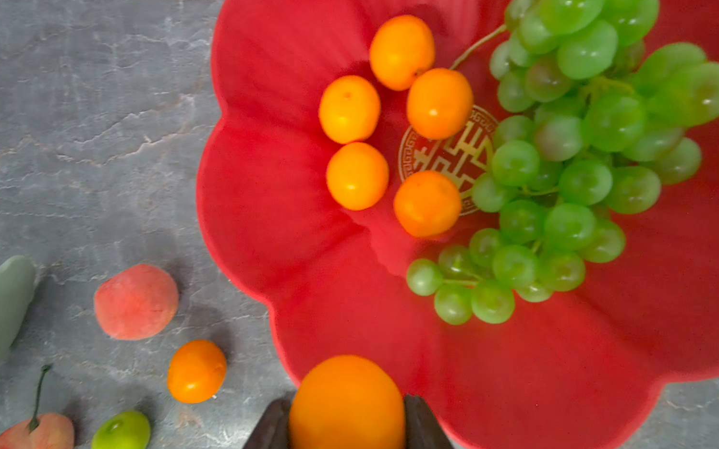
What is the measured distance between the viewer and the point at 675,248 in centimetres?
14.7

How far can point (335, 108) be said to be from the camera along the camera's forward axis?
166 millimetres

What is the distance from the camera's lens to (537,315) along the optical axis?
0.16 m

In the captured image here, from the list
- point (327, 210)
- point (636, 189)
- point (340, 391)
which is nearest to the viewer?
point (340, 391)

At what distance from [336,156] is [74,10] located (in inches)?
9.02

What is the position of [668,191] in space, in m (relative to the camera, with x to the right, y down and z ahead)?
(0.138, -0.014, 0.152)

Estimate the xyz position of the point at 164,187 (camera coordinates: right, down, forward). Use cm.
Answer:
(-13.3, -2.4, 21.3)

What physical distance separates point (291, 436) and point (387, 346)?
90 millimetres

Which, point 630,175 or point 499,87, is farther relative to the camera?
point 499,87

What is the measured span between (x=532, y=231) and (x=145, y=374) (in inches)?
9.86

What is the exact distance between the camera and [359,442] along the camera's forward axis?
76 mm

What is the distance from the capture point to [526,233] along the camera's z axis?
150mm

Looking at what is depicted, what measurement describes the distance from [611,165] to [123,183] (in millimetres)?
280

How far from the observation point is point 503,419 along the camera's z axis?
141mm

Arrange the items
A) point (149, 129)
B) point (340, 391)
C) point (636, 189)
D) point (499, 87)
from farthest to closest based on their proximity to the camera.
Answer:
1. point (149, 129)
2. point (499, 87)
3. point (636, 189)
4. point (340, 391)

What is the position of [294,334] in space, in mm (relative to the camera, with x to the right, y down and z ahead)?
(-31, 49, 152)

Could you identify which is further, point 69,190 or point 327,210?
point 69,190

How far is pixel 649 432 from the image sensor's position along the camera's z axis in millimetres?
172

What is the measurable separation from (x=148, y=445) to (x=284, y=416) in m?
0.20

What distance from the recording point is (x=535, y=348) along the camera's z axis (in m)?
0.16

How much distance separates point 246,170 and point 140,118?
0.373ft

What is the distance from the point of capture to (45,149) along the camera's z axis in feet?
0.75

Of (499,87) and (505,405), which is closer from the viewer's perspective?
(505,405)
